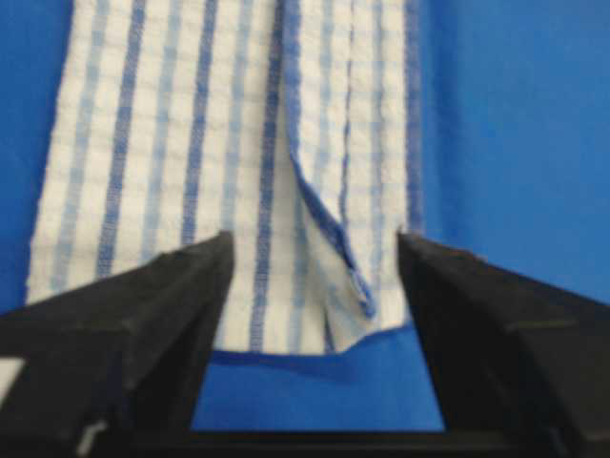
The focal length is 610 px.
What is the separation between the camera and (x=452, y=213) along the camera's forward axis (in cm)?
23.3

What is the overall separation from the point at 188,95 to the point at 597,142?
166 mm

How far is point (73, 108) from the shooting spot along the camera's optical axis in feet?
0.732

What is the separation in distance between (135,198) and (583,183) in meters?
0.175

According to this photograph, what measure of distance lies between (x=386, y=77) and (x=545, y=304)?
0.161 meters

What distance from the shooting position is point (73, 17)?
0.761 ft

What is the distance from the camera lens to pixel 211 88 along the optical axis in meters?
0.234

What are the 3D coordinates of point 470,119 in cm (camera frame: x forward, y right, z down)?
(24.2, 7.0, -4.2)

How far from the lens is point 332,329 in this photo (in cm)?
21.7

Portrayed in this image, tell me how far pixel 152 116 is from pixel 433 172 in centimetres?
11.0

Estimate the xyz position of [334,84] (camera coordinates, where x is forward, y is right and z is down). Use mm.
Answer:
(237, 16, -55)

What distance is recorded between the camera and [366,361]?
22.2cm

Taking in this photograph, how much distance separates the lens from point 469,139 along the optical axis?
0.240 m

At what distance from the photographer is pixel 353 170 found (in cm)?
23.2

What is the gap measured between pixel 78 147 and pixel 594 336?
187 millimetres

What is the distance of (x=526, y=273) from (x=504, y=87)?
7.6 cm

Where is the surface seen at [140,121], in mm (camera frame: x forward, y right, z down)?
(227, -58, -39)

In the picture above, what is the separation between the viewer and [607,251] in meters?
0.237
